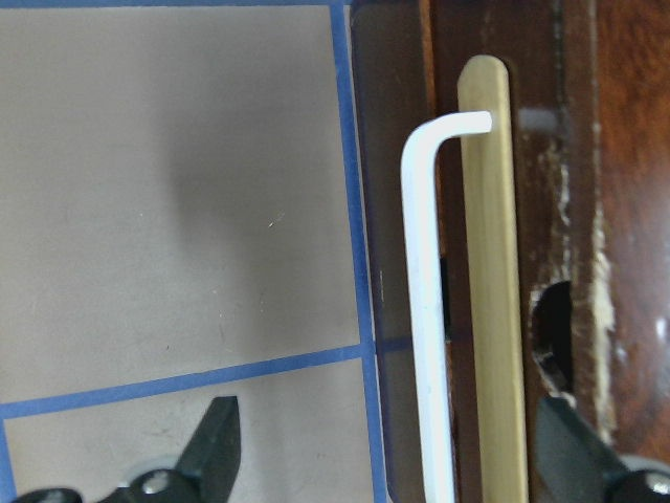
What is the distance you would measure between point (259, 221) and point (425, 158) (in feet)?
0.56

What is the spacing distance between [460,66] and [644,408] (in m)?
0.14

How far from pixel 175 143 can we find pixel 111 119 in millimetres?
38

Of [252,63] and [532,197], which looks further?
[252,63]

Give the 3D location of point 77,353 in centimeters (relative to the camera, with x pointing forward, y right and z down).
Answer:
(29.7, -15.9, 6.1)

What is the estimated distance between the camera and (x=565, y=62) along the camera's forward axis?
13.9cm

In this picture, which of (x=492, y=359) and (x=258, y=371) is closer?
(x=492, y=359)

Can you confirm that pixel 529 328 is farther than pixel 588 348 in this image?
Yes

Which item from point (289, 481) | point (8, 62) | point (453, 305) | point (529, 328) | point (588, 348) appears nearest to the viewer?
point (588, 348)

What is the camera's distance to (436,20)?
0.20m

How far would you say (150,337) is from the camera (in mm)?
307

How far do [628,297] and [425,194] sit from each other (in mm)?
70

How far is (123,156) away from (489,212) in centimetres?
22.4

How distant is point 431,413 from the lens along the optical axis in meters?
0.18

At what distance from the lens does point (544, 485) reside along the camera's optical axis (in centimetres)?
17.1

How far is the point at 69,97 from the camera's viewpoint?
11.16 inches

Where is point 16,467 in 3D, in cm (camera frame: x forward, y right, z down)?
(29.3, -19.5, 13.0)

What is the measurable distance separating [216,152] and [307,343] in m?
0.14

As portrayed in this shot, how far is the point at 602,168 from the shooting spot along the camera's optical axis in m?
0.14

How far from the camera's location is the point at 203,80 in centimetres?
30.2

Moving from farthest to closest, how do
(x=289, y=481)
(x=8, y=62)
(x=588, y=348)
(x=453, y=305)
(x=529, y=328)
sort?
(x=289, y=481) → (x=8, y=62) → (x=453, y=305) → (x=529, y=328) → (x=588, y=348)

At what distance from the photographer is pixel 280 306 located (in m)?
0.33

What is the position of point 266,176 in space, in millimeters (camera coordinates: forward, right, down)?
(316, -47, -50)
